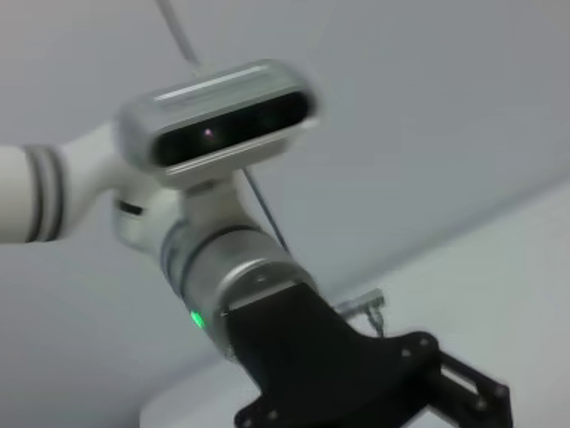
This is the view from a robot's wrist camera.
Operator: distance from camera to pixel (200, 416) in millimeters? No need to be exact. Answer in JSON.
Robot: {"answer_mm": 785}
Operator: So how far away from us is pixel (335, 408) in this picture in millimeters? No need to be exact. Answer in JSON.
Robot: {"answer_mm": 394}
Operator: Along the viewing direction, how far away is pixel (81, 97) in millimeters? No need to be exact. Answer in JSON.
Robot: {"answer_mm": 808}
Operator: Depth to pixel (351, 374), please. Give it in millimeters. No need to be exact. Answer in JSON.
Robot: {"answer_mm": 409}
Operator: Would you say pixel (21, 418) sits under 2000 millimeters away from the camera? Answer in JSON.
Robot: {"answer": true}
